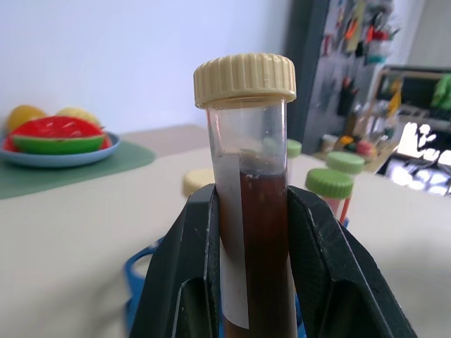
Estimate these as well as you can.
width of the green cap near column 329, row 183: 34 millimeters
